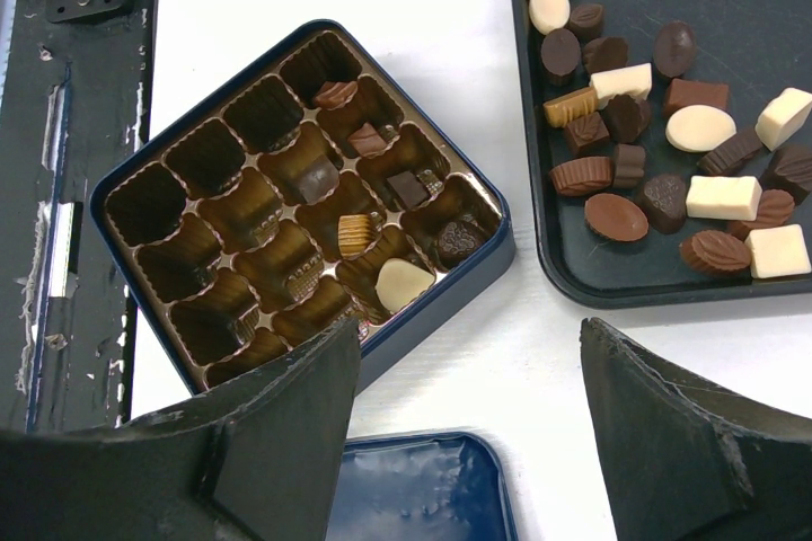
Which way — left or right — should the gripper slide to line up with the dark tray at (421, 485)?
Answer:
left
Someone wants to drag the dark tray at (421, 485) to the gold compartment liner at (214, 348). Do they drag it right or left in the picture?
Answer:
left
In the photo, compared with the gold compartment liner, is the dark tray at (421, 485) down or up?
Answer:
down
